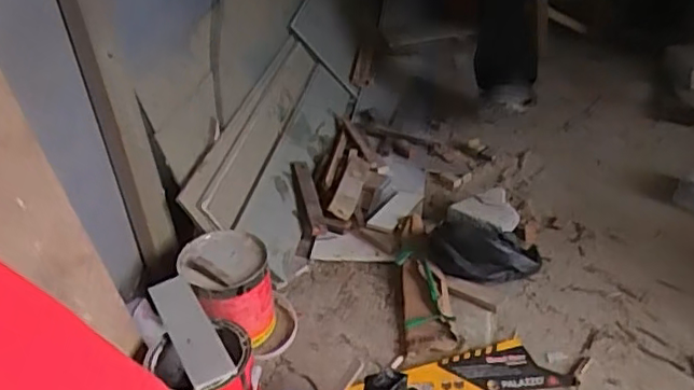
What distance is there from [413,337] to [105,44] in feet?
2.236

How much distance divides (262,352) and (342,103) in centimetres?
95.5

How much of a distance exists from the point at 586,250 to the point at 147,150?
875 millimetres

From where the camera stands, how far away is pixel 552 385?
1.025 m

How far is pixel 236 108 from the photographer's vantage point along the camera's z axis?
4.740 ft

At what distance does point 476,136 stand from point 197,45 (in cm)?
74.9

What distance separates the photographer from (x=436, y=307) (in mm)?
1158

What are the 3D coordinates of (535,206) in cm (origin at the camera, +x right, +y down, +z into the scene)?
(40.4, 2.4, 140.1)

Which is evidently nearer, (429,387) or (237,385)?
(237,385)

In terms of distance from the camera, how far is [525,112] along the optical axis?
1729 millimetres

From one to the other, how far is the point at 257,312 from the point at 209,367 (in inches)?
8.57

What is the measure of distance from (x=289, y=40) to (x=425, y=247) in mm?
902

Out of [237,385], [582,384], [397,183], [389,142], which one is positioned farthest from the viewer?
[389,142]

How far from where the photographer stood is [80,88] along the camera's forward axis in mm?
1011

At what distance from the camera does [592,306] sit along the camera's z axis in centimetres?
116.7

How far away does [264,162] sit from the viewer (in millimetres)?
1478

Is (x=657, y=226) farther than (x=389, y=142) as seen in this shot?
No

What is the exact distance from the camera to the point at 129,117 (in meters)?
1.066

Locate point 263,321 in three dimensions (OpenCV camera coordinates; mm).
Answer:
(-145, 220, 1130)

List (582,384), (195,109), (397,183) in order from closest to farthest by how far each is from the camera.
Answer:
(582,384) < (195,109) < (397,183)

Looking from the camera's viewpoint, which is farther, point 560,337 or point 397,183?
point 397,183

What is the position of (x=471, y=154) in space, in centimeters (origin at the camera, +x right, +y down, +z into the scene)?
(31.7, -10.3, 165.8)

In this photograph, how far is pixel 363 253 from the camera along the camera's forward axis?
1351mm
